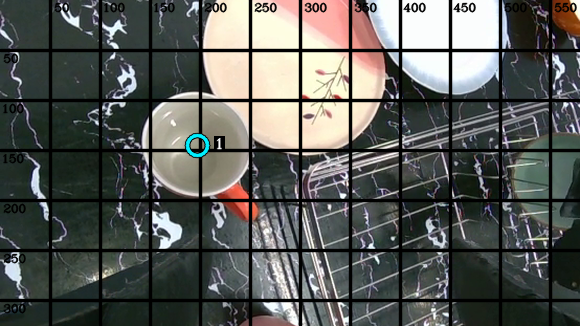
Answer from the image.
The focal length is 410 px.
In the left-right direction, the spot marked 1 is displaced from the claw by 0.137 meters left.
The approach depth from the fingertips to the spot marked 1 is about 0.213 meters.
